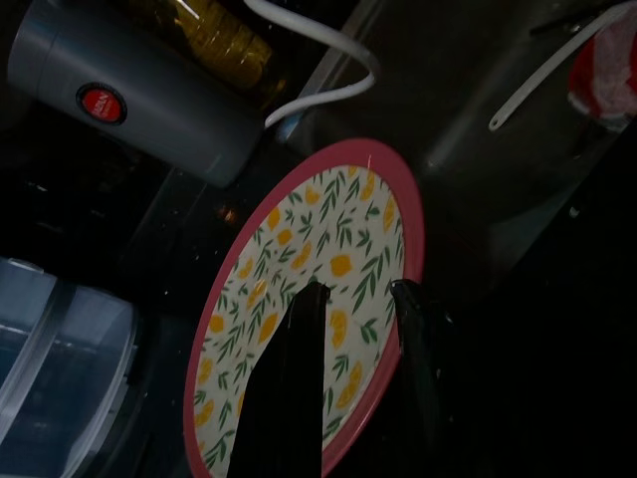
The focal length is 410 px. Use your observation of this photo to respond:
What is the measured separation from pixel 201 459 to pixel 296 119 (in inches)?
14.96

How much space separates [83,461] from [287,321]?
1.631 ft

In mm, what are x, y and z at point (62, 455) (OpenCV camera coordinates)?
(-300, 247, 457)

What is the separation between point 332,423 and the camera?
0.520ft

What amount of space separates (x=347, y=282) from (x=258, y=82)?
0.402 metres

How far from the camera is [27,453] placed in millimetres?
437

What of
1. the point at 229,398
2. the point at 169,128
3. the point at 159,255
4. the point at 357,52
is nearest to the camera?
the point at 229,398

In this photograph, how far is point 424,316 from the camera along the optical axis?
0.086 m

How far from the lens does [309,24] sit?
31.1 cm

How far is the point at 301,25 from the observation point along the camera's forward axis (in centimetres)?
31.3

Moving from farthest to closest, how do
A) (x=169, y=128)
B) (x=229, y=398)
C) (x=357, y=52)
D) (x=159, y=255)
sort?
(x=159, y=255) > (x=169, y=128) > (x=357, y=52) > (x=229, y=398)

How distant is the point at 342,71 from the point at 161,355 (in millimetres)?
385

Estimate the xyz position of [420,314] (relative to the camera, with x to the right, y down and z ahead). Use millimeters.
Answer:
(21, 16, 87)

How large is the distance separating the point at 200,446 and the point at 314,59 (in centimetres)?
43.3

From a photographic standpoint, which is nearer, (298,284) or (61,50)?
(298,284)

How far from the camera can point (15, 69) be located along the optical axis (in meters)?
0.382

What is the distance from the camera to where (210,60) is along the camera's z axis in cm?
51.0

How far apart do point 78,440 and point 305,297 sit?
1.643 feet

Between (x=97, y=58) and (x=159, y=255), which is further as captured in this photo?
(x=159, y=255)

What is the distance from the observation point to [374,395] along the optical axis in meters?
0.130

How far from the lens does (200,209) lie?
0.560 metres

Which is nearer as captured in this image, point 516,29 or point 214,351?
point 214,351

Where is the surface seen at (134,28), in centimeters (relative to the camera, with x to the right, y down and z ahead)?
(-19.5, -21.6, 41.0)
